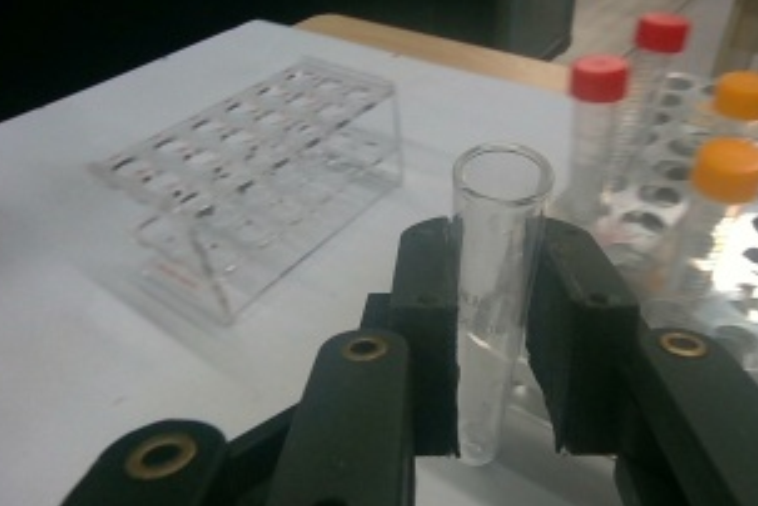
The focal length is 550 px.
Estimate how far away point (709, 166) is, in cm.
16.1
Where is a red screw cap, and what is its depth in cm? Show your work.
Pixel: (599, 71)
Endpoints: (571, 78), (626, 78)
Size in pixels = 626 − 571 = 55 px
Real size ≈ 1.9 cm
Depth = focal length × real size / size in pixels = 550 × 1.9 / 55 = 19.0 cm
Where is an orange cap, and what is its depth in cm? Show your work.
Pixel: (731, 171)
Endpoints: (720, 202), (740, 142)
Size in pixels = √((740 − 720)² + (202 − 142)²) = 63 px
Real size ≈ 1.9 cm
Depth = focal length × real size / size in pixels = 550 × 1.9 / 63 = 16.6 cm
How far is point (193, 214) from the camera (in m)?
0.243
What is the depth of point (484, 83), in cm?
48.8
